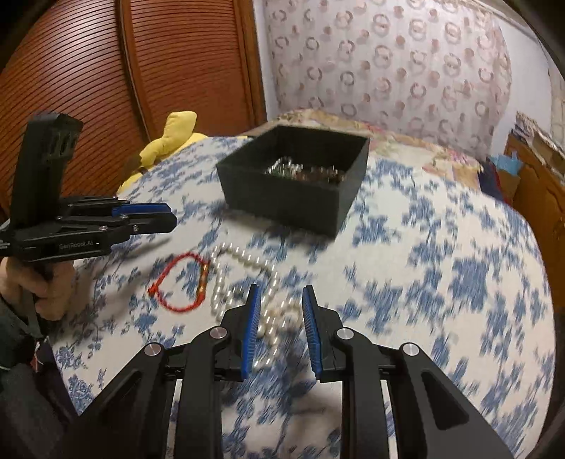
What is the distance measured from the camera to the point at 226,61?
0.880 meters

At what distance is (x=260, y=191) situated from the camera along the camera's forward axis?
0.651 feet

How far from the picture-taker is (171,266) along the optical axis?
19.3cm

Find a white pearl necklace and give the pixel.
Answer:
[244, 279]

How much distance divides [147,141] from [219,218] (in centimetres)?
82.5

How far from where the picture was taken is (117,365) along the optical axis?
0.396ft

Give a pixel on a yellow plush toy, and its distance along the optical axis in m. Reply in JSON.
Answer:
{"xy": [166, 141], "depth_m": 0.569}

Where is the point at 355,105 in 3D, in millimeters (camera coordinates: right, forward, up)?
(691, 1667, 1236)

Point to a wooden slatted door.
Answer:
(141,64)

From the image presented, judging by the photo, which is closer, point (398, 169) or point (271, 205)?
point (271, 205)

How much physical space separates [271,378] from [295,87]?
234.0 cm

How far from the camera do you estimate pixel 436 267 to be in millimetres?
160

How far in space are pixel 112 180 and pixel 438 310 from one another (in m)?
1.022

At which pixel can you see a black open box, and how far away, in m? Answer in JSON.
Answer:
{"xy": [293, 198], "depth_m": 0.183}

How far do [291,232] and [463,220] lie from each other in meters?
0.212

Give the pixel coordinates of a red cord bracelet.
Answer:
(180, 282)

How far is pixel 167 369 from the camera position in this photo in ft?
0.205

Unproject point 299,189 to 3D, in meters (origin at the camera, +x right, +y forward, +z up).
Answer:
(0.014, 0.173, 0.039)

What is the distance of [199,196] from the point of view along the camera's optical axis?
0.271m

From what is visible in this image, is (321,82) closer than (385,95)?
No

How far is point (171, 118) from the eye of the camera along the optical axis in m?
0.548
